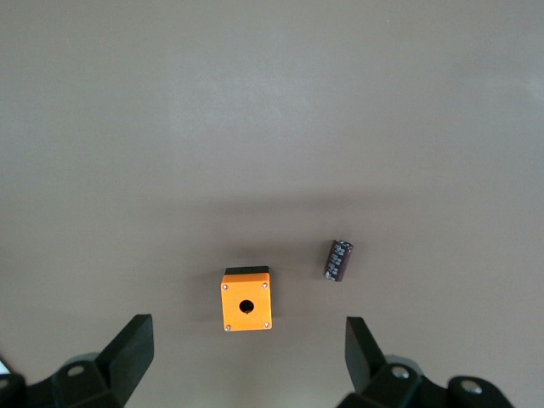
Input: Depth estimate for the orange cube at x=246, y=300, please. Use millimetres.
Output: about 505 millimetres
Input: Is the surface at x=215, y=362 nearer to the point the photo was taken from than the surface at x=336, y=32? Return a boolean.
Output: false
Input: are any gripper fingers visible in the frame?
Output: Yes, two black fingers show at the bottom edge.
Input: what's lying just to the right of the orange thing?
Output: A small dark cylinder with light markings is to its right.
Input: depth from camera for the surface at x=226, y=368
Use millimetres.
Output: about 577 millimetres
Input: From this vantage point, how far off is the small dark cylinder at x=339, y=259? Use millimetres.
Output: about 524 millimetres
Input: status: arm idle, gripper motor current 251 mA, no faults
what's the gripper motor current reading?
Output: The gripper motor current is 251 mA.
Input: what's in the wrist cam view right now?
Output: Two small objects, an orange box-like one with a dark round hole and a dark cylinder with light markings, sit on a plain grey surface with black gripper fingers at the bottom.
